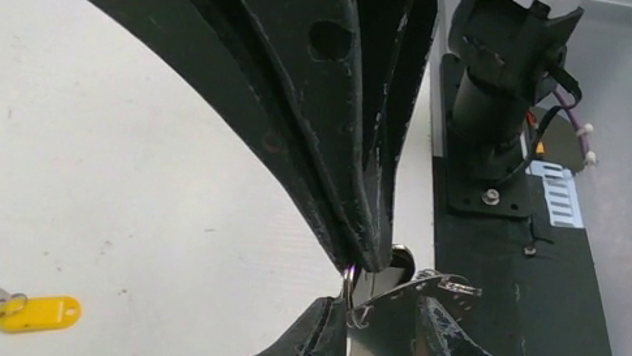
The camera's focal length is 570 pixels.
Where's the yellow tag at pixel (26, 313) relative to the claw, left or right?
left
